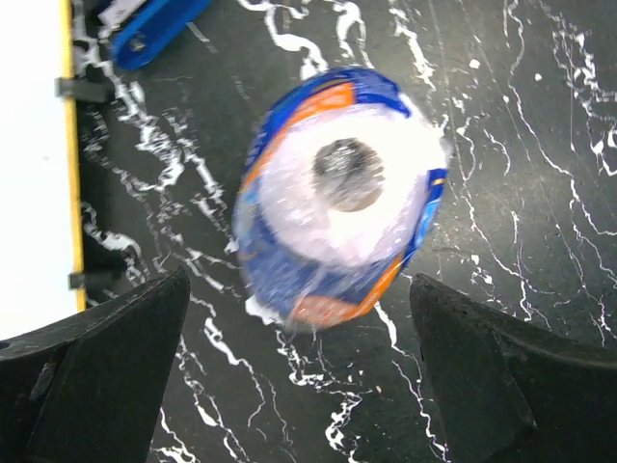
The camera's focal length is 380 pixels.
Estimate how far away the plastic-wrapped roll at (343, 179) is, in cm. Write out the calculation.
Actual span ≈ 13.2 cm
Endpoints: (282, 318), (388, 79)
Span in pixels = √((388 - 282)² + (318 - 79)²) = 261 px
Depth = focal length × actual span / span in pixels = 380 × 13.2 / 261 = 19.2 cm
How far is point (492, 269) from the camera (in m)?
0.32
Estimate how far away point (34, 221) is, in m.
0.29
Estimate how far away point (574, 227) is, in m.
0.30
